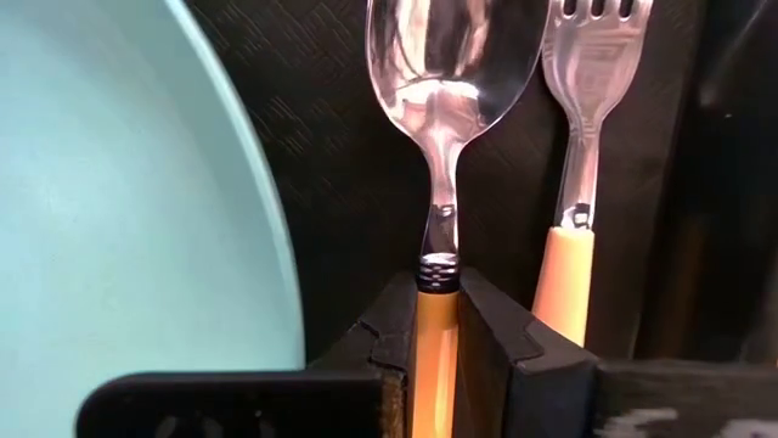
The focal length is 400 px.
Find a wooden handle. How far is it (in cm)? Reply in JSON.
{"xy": [561, 308], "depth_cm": 9.9}
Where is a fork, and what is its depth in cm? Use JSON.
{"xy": [592, 40], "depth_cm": 9.0}
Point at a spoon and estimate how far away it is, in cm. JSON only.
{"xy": [452, 48], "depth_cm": 9.2}
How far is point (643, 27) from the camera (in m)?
0.090
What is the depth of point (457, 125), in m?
0.095
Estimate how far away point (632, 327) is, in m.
0.111
